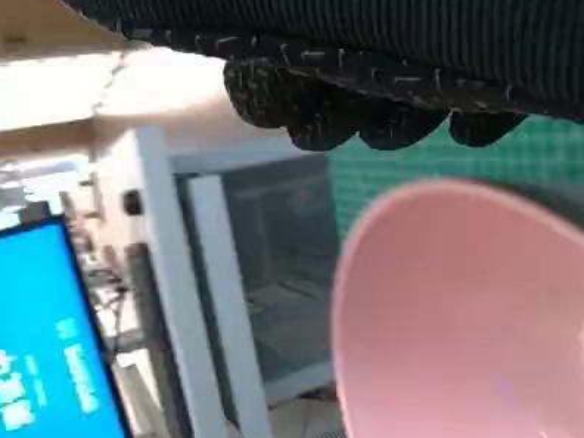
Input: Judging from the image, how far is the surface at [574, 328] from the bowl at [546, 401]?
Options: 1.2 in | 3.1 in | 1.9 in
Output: 1.2 in
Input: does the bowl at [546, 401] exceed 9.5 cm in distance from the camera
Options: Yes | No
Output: Yes
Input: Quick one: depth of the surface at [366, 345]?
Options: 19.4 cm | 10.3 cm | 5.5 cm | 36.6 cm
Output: 19.4 cm
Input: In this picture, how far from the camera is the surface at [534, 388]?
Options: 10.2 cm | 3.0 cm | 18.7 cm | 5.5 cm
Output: 18.7 cm
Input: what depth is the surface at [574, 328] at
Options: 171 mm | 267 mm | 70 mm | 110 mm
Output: 171 mm
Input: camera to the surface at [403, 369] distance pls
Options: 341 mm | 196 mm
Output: 196 mm
